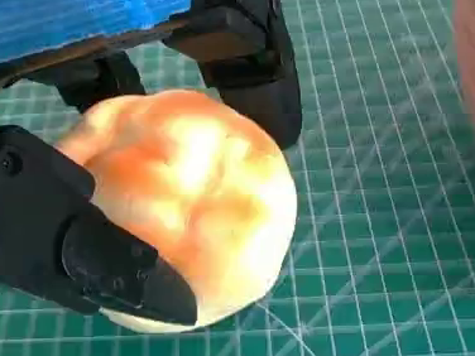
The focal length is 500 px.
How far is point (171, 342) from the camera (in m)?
0.16
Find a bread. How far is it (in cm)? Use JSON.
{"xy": [188, 173], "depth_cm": 12.9}
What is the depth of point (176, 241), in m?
0.12
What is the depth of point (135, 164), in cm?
12.6
